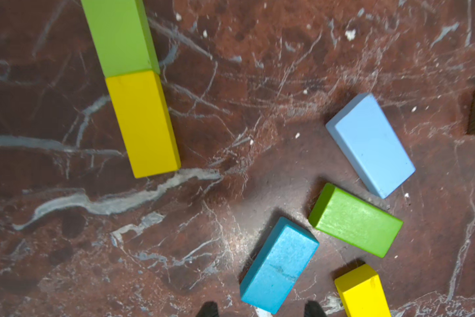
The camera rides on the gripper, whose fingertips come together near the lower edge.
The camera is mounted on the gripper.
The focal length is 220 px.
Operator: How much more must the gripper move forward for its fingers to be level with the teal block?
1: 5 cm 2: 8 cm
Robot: 1
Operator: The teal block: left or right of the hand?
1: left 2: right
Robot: 2
